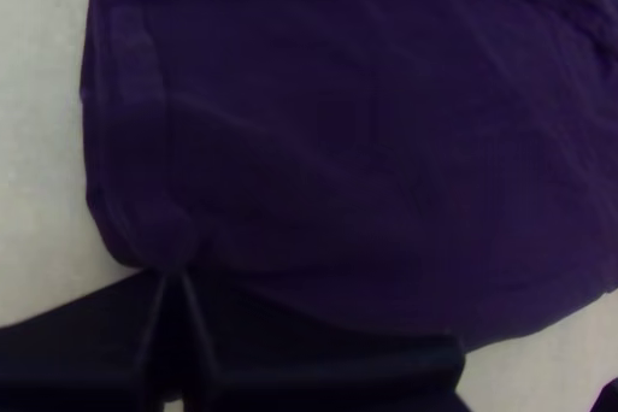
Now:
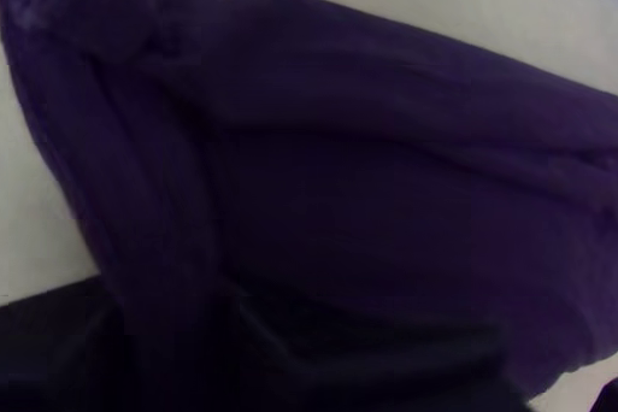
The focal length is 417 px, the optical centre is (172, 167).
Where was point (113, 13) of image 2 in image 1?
out of view
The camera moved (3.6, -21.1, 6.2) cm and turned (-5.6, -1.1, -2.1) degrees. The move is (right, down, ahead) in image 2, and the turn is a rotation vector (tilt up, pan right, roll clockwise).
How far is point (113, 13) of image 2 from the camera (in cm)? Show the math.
In image 1: out of view, so can't triangulate
Estimated depth: about 9.8 cm
